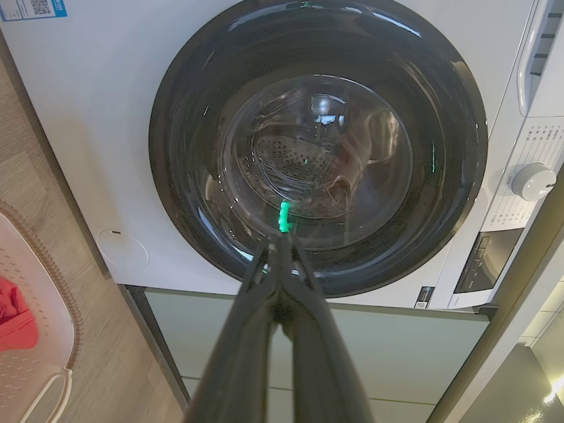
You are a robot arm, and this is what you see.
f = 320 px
### Would you say the white dial located at [533, 181] is wider than 0.034 meters?
yes

